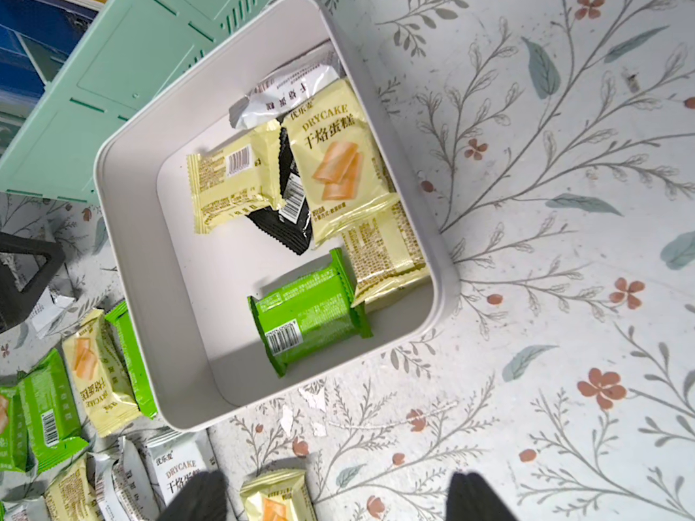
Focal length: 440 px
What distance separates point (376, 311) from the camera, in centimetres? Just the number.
26.7
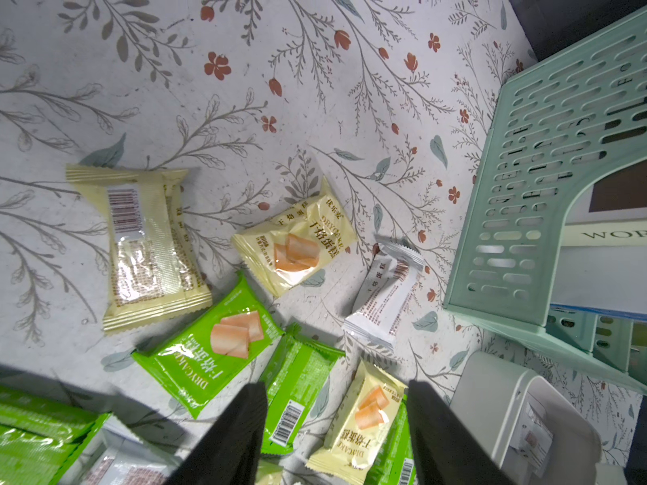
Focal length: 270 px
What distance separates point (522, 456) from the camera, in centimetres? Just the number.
30.9
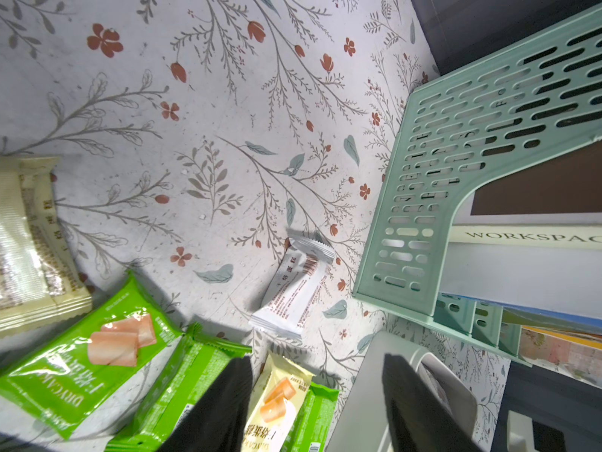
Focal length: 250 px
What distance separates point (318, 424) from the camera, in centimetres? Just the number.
23.3
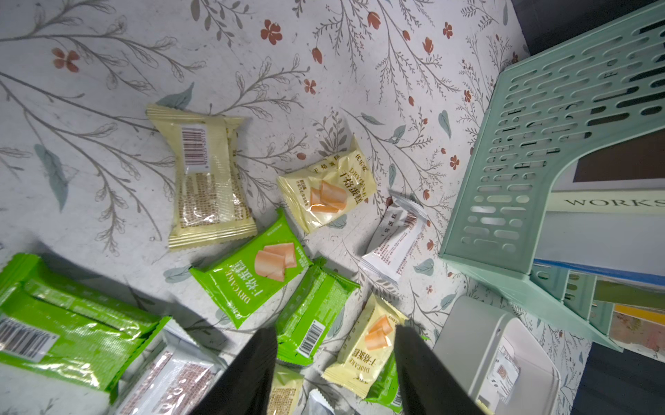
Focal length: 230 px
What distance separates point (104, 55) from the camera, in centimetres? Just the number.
13.8
